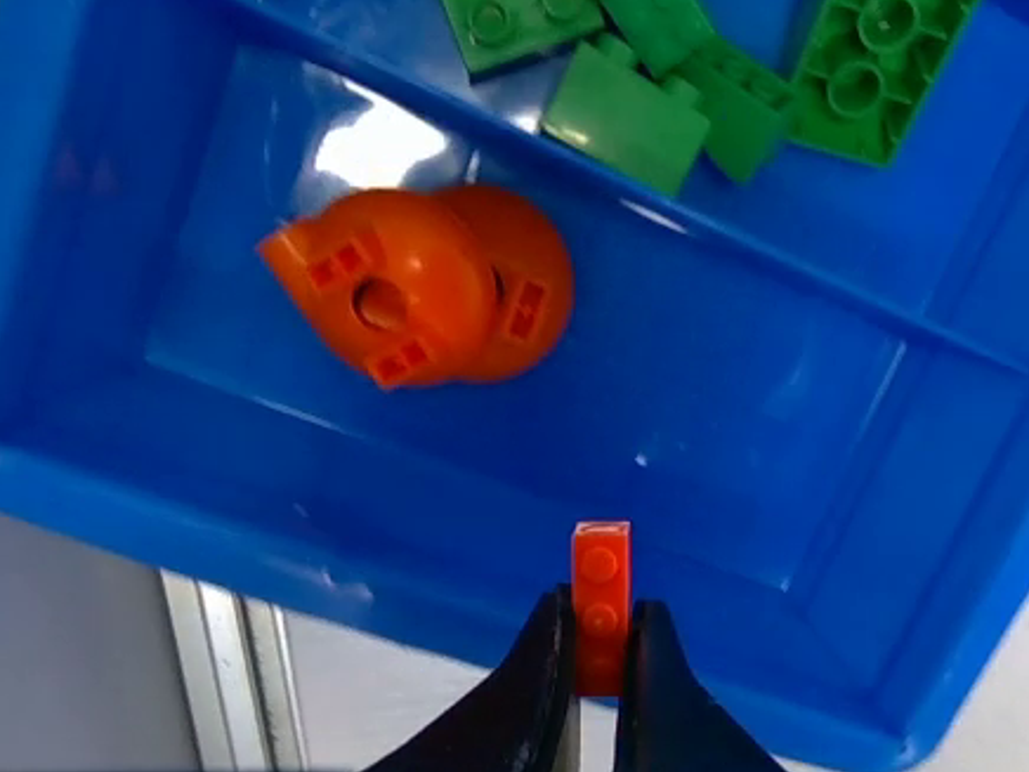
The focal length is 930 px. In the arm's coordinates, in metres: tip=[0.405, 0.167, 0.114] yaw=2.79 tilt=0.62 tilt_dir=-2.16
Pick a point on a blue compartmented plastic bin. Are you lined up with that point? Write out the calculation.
Blue compartmented plastic bin: pixel (848, 381)
Going straight down, the gripper lands at: (567, 465)
Offset right in the picture ≈ 0.077 m
Offset up in the picture ≈ 0.022 m
Picture right, in the arm's axes = (cos(yaw), sin(yaw)) = (cos(2.79), sin(2.79)) = (-0.939, 0.344)
Picture up, in the arm's axes = (-sin(yaw), cos(yaw)) = (-0.344, -0.939)
Move = offset right × picture right + offset up × picture up = 0.077 × (-0.939, 0.344) + 0.022 × (-0.344, -0.939) = (-0.080, 0.006) m
New position = tip + move = (0.405, 0.167) + (-0.080, 0.006) = (0.325, 0.173) m
Distance to move = √((-0.080)² + 0.006²) = 0.080 m
Lined up (within 0.02 m)? 0.080 ≥ 0.02, so no
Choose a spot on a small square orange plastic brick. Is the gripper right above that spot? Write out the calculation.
Small square orange plastic brick: pixel (600, 544)
Going straight down, the gripper lands at: (567, 465)
Offset right in the picture ≈ -0.003 m
Offset up in the picture ≈ 0.017 m (as if seen from straight overhead; perspective puts the point's pixel below the landing spot)
Picture right, in the arm's axes = (cos(yaw), sin(yaw)) = (cos(2.79), sin(2.79)) = (-0.939, 0.344)
Picture up, in the arm's axes = (-sin(yaw), cos(yaw)) = (-0.344, -0.939)
Move = offset right × picture right + offset up × picture up = -0.003 × (-0.939, 0.344) + 0.017 × (-0.344, -0.939) = (-0.003, -0.017) m
New position = tip + move = (0.405, 0.167) + (-0.003, -0.017) = (0.402, 0.150) m
Distance to move = √((-0.003)² + (-0.017)²) = 0.017 m
Lined up (within 0.02 m)? 0.017 < 0.02, so yes
